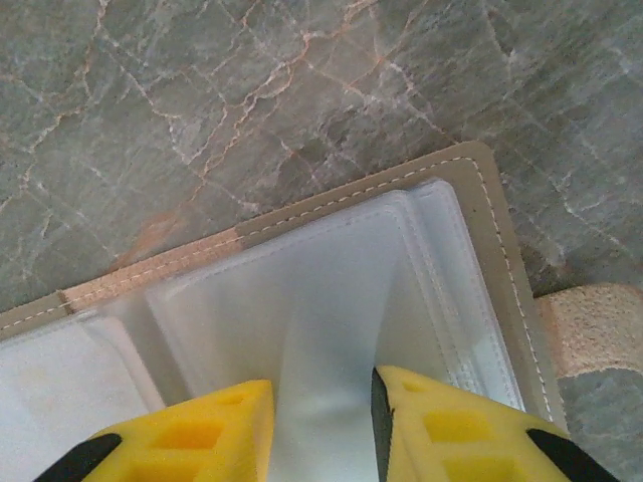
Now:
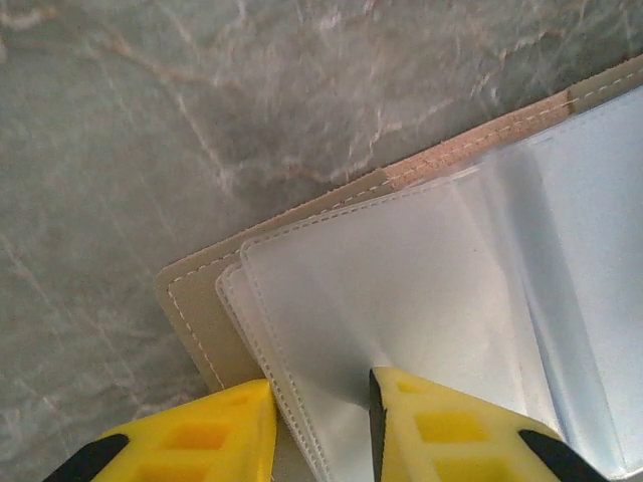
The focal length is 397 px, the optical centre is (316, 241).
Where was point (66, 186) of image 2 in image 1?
out of view
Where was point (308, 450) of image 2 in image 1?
out of view
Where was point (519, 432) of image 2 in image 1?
on the gripper
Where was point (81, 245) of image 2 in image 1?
out of view
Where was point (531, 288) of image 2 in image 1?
[144, 358]
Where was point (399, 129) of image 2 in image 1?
out of view
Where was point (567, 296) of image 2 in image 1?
[182, 358]
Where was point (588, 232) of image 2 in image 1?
[174, 293]
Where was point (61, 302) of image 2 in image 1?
out of view
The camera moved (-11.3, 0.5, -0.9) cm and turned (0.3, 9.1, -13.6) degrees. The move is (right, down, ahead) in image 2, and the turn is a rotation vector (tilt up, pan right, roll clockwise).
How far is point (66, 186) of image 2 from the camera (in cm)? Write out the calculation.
In image 1: out of view, so can't triangulate
Depth by eye ≈ 8.6 cm
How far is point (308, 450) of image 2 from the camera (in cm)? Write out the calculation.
In image 1: out of view, so can't triangulate
Depth by eye ≈ 9.9 cm
